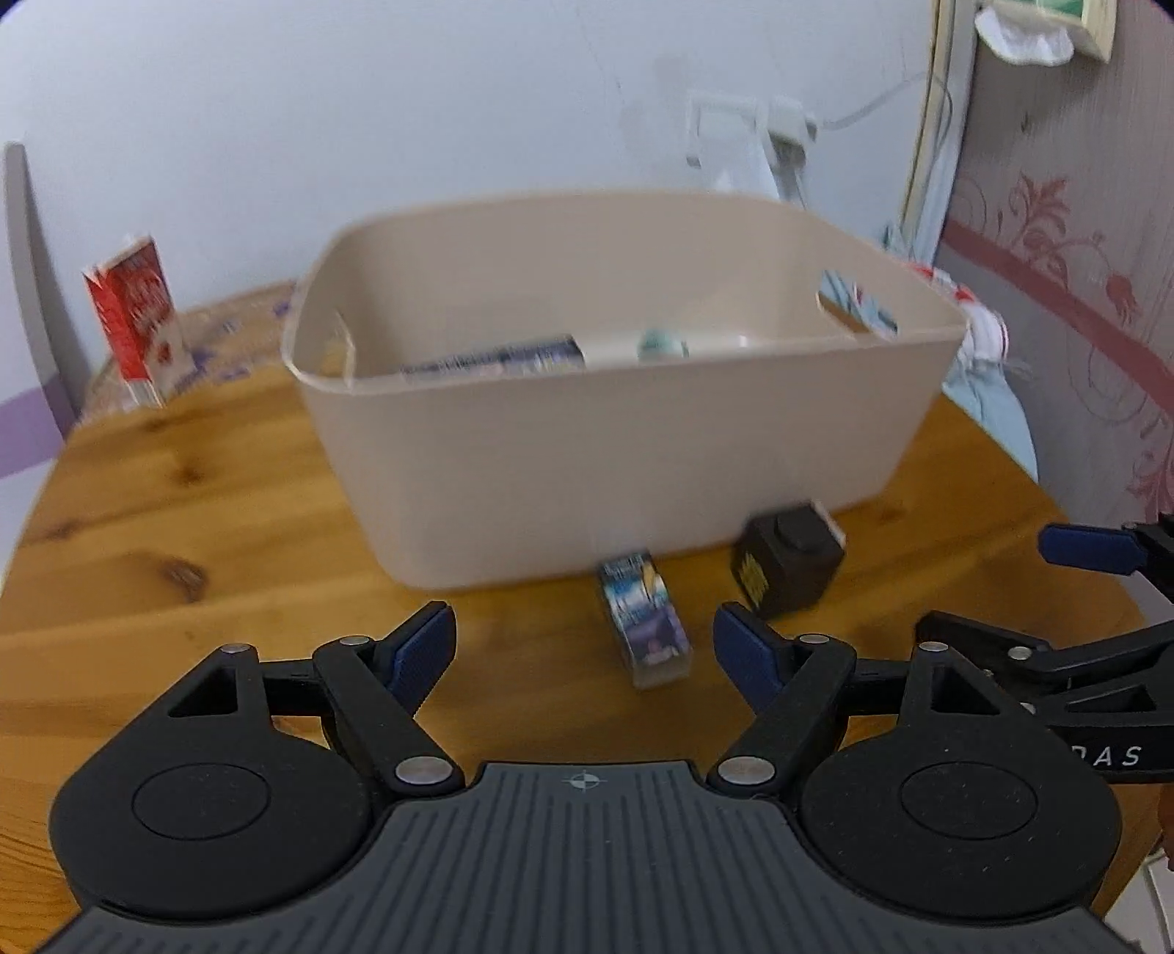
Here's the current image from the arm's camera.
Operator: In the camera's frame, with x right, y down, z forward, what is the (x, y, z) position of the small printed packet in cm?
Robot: (2.3, 5.4, 20.4)
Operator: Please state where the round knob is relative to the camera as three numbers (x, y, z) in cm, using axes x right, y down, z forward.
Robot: (8.1, 3.2, 20.5)
